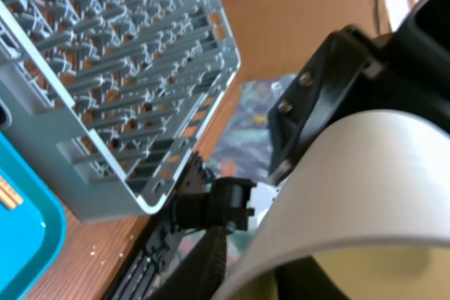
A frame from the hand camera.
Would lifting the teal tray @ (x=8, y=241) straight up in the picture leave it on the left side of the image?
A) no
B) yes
B
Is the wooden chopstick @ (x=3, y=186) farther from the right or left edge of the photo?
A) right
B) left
A
